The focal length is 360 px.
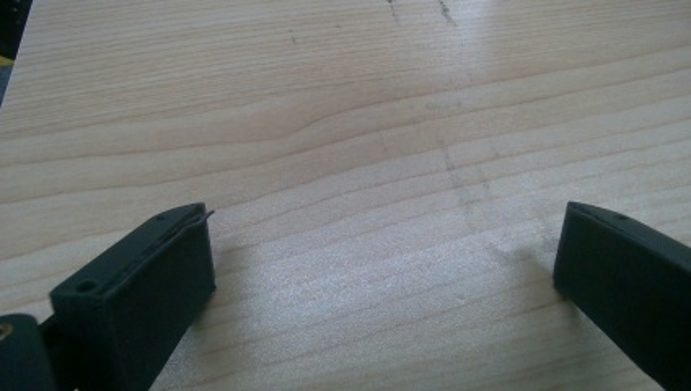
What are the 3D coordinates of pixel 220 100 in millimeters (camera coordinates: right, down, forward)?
(-47, -36, 132)

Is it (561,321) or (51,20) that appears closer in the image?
(561,321)

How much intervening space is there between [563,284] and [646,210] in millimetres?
48

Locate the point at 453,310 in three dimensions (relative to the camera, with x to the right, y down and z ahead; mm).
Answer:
(31, 33, 101)

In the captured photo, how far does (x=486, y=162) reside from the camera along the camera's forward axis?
121mm

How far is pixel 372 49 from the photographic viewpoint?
14.3 cm

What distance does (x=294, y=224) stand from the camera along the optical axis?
0.112 m

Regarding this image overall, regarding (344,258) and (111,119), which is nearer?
(344,258)

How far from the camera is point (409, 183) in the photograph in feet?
0.387

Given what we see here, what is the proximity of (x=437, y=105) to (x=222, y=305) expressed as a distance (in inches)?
3.94

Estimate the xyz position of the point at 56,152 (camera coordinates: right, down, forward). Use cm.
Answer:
(-10.1, -1.5, 12.2)

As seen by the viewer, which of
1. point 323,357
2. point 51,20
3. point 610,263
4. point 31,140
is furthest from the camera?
point 51,20

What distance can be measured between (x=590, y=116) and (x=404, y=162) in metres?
0.072

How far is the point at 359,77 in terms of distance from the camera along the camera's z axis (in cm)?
13.7

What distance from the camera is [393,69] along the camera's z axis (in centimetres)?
13.8

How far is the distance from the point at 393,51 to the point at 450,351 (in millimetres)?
111

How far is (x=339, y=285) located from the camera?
104mm

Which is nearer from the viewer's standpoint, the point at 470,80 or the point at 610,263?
the point at 610,263

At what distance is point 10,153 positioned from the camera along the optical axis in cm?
12.2

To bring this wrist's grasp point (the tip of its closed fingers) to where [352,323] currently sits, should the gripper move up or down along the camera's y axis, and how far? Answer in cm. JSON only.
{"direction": "down", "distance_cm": 2.9}

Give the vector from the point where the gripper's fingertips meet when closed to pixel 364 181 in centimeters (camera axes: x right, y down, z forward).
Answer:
(-0.4, -1.2, 0.5)

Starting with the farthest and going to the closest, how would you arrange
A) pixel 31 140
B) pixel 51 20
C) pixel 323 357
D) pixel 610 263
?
pixel 51 20 > pixel 31 140 > pixel 323 357 > pixel 610 263

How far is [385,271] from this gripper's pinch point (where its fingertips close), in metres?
0.017

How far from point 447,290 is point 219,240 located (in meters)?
0.071

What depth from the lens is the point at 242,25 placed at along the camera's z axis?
14.8 centimetres

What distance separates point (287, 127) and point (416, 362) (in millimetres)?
86

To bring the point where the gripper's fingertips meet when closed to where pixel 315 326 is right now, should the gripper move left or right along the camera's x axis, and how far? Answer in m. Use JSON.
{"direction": "left", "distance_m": 0.018}
